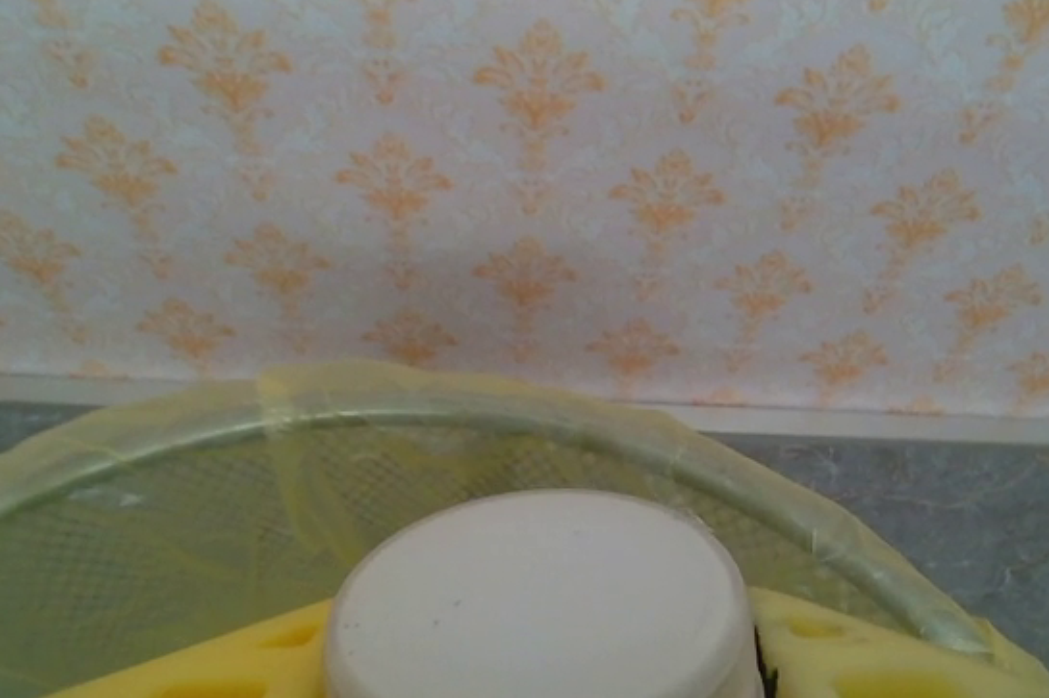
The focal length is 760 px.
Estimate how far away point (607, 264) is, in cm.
43.8
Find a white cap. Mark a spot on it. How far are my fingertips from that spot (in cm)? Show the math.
Where the fingertips would meet: at (562, 629), depth: about 9.4 cm
White cap: at (541, 647), depth: about 6.7 cm
Ahead = object depth - fingertip depth = 6.7 - 9.4 = -2.7 cm
Right of the fingertips: about -0.2 cm
Down from the fingertips: about -0.8 cm
Distance = sqrt(ahead^2 + right^2 + down^2) = sqrt((-2.7)^2 + (-0.2)^2 + (-0.8)^2) = 2.8 cm
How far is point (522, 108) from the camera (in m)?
0.360
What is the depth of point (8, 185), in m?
0.394
